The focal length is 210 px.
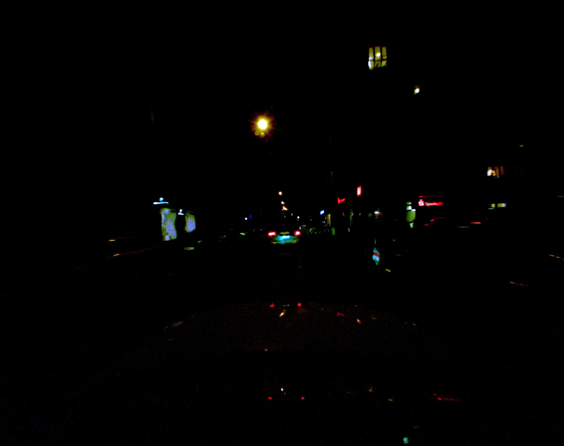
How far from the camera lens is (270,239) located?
38.7ft

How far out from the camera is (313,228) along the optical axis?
26.3 m

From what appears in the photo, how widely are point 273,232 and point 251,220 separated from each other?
40.9 meters

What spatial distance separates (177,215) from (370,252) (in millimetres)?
16696

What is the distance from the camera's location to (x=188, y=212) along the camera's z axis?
20.7 meters

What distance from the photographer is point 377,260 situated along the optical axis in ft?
17.2

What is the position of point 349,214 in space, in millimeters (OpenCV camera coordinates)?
(9055, -1017, 30274)

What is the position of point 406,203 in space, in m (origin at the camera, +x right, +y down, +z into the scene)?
(14.34, -2.16, 25.06)

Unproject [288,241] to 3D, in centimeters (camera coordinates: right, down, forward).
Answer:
(16, 106, 1174)

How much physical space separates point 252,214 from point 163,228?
38336 millimetres

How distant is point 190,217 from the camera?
2101 cm

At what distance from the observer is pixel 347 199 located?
79.8ft

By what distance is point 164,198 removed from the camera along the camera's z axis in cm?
1442

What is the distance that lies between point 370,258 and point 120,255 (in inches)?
259

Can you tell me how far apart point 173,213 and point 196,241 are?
733 centimetres

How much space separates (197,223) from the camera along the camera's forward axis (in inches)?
839

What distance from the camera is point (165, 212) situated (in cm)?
1730
